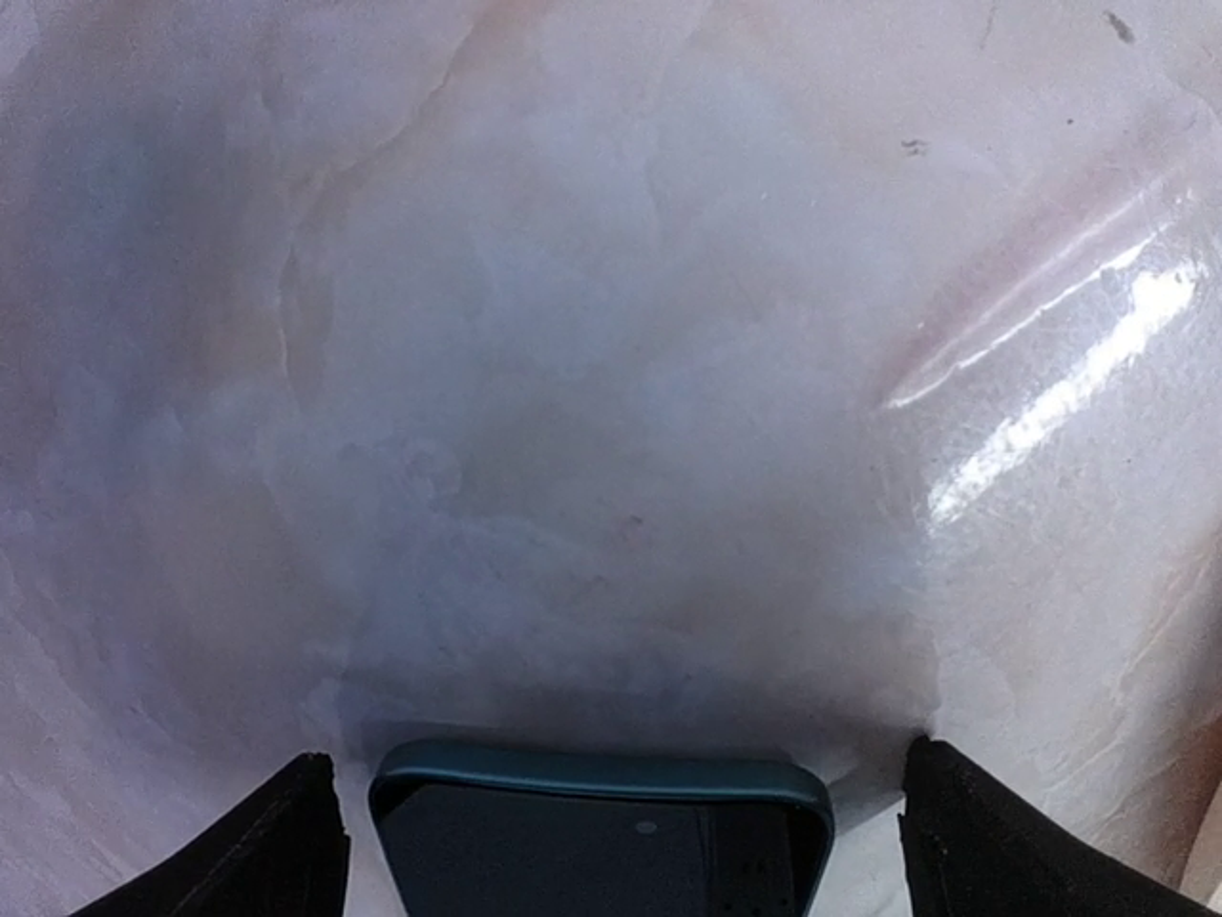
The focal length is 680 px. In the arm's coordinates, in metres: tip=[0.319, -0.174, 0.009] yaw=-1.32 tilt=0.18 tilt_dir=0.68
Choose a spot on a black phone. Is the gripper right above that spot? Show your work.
Black phone: at (493, 831)
Going straight down, the gripper lands at: (621, 793)
Error right in the image ≈ -0.019 m
Error up in the image ≈ -0.003 m
Image right, in the arm's axes = (cos(yaw), sin(yaw)) = (cos(-1.32), sin(-1.32)) = (0.248, -0.969)
Image up, in the arm's axes = (-sin(yaw), cos(yaw)) = (0.969, 0.248)
Move = error right × image right + error up × image up = -0.019 × (0.248, -0.969) + (-0.003) × (0.969, 0.248) = (-0.008, 0.018) m
Goal = tip + move = (0.319, -0.174) + (-0.008, 0.018) = (0.311, -0.156) m
Distance to move = √((-0.008)² + 0.018²) = 0.01970 m
Lined up (within 0.02 m)? 0.01970 < 0.02, so yes
